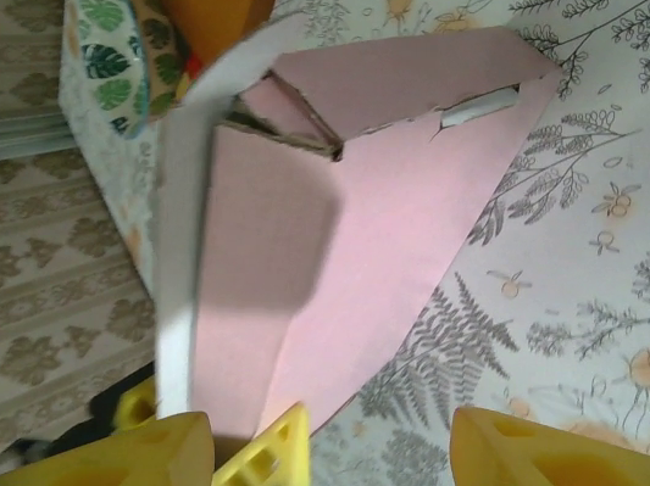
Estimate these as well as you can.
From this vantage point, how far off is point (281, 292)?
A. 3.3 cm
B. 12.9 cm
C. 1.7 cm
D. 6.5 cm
B. 12.9 cm
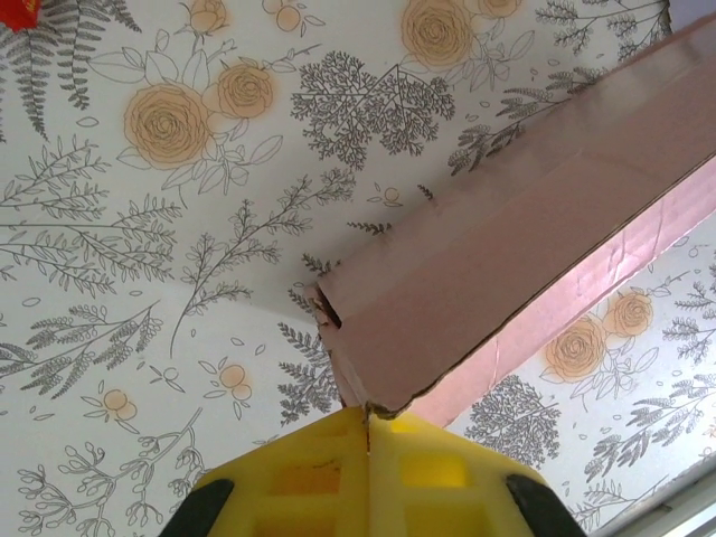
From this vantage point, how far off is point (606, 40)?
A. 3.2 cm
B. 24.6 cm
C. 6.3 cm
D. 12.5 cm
B. 24.6 cm
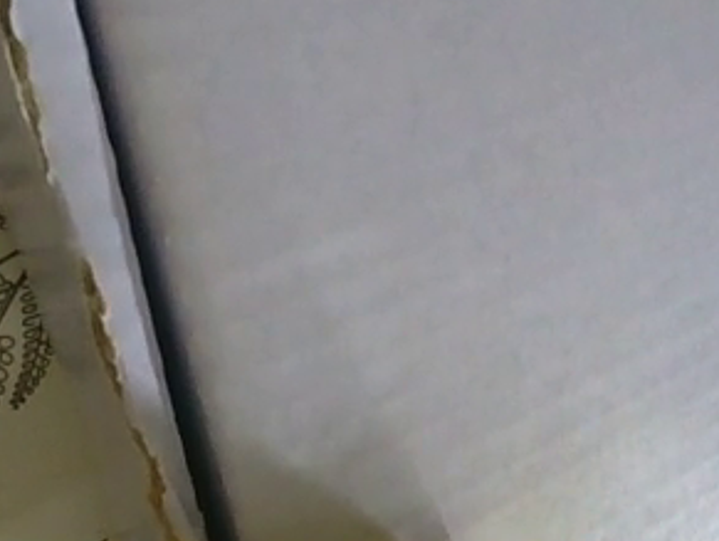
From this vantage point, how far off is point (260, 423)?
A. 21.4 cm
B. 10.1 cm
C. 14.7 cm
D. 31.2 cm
B. 10.1 cm
